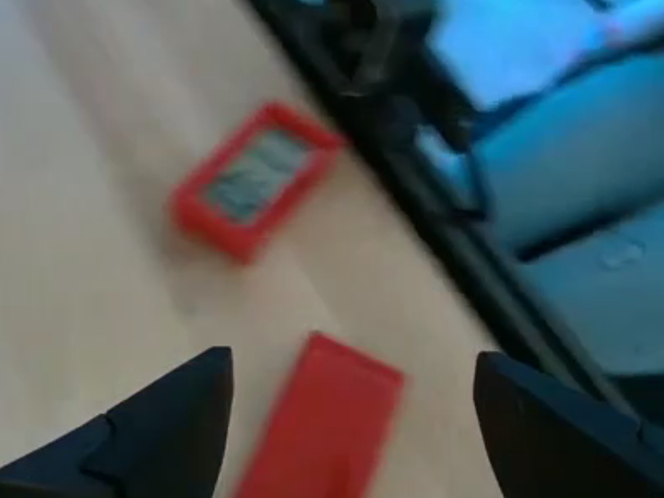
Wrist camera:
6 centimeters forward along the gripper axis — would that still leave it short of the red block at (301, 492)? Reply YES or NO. NO
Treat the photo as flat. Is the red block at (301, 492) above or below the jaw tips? below
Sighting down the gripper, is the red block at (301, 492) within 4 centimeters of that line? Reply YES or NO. NO
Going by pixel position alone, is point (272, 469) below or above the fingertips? below
